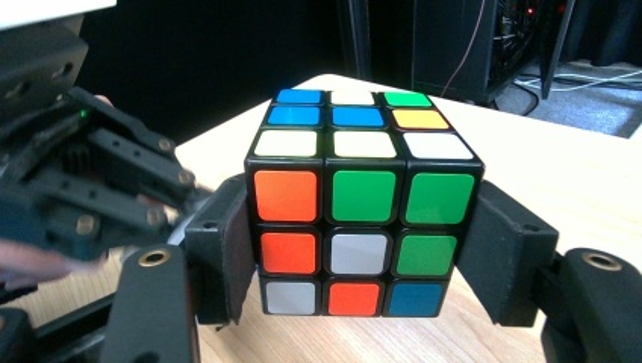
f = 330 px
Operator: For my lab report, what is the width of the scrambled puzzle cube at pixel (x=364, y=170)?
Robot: I'd estimate 55 millimeters.
